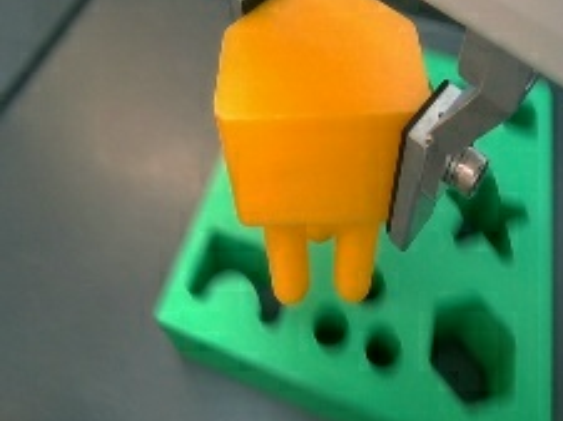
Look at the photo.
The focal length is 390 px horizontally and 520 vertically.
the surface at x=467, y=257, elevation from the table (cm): 4.8
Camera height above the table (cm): 27.1
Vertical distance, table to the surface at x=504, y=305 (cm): 4.8
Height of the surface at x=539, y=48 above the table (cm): 22.7
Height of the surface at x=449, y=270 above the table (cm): 4.8
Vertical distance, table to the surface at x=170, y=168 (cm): 0.0
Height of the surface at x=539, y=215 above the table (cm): 4.8
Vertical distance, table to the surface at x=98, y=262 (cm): 0.0
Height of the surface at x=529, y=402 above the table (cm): 4.9
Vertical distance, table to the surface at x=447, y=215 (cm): 4.9
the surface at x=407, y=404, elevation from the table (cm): 4.9
